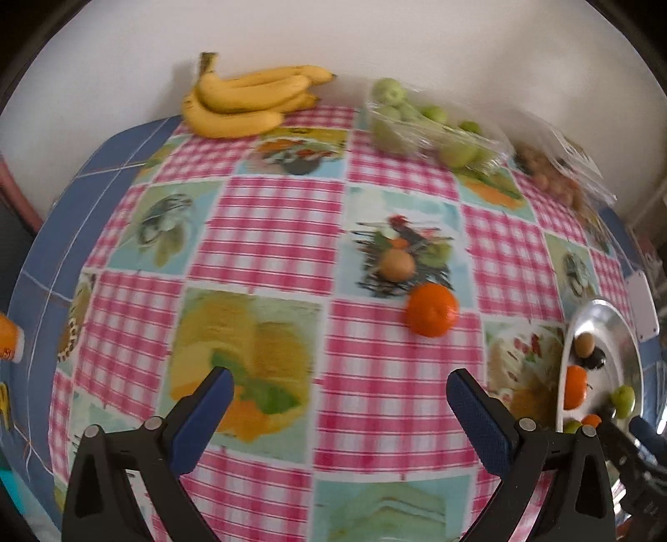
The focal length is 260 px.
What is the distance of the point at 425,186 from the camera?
0.245 meters

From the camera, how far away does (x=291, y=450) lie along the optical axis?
143 millimetres

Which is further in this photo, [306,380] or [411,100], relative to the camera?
[411,100]

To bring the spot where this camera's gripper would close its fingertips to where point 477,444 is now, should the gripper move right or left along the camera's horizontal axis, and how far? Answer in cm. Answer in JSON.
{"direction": "right", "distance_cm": 5.1}

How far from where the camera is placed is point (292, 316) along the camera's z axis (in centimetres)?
18.2

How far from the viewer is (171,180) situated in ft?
0.785

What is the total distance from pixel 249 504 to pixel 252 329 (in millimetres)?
129

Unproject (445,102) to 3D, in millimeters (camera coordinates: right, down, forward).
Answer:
(160, -283, 277)

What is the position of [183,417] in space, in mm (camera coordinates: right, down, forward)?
(-50, 41, 65)

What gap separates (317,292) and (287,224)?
70 millimetres

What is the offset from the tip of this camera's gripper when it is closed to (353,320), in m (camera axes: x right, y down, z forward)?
(0.011, -0.015, 0.053)

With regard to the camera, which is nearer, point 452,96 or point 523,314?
point 523,314

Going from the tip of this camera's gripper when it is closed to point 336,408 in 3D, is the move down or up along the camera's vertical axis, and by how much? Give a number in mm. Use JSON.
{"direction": "down", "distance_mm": 41}

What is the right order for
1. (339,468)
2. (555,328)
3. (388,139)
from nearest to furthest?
(339,468), (555,328), (388,139)

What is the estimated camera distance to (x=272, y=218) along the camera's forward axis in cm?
21.8

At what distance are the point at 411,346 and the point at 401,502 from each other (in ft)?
0.382

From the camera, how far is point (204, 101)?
0.242m

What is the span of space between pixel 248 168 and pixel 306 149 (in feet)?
0.234

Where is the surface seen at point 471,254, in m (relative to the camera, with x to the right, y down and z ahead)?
(0.125, -0.037, 0.215)

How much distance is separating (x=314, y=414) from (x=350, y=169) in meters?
0.233

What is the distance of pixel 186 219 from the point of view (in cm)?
21.5

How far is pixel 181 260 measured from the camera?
19.6 centimetres

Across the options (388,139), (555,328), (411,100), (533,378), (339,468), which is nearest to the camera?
(339,468)

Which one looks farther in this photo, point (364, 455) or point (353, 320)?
point (353, 320)

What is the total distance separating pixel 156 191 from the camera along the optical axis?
0.232 metres

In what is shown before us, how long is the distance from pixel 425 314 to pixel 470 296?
2.71 inches

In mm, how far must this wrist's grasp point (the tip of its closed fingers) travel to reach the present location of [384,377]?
55
